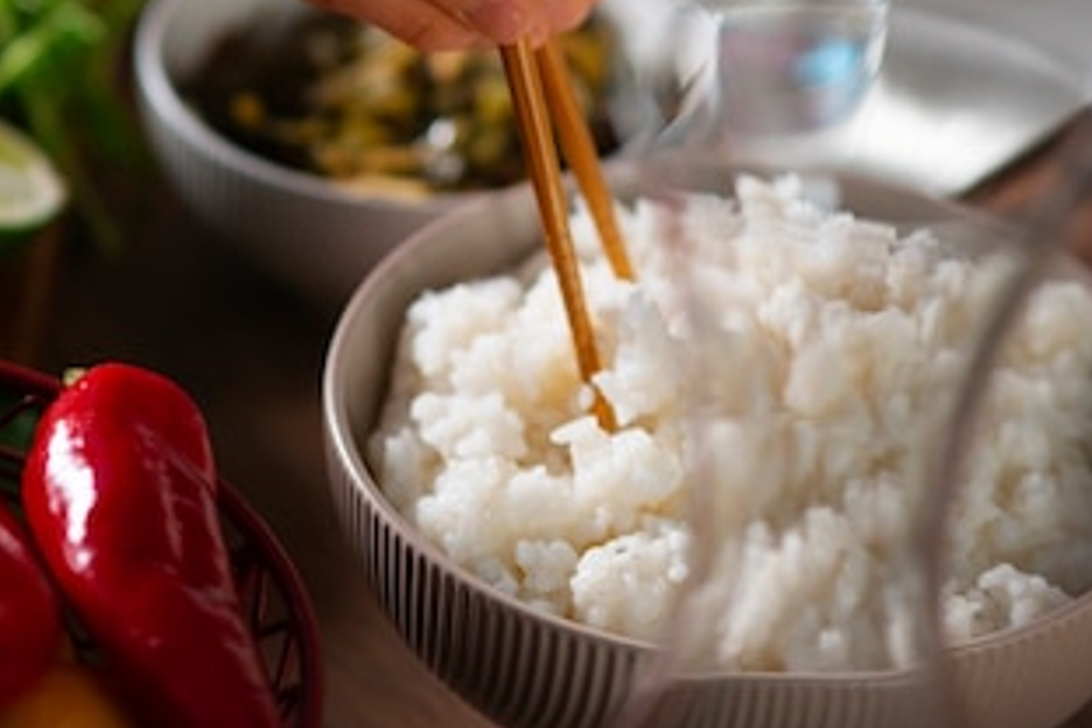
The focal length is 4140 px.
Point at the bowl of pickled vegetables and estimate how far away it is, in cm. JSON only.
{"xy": [351, 113], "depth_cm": 87.8}
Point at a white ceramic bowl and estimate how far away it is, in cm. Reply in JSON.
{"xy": [267, 190], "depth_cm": 82.9}
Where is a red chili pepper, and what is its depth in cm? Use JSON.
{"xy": [162, 586], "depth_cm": 64.3}
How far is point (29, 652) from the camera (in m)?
0.632
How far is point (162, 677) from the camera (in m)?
0.634
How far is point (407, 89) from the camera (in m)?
0.883
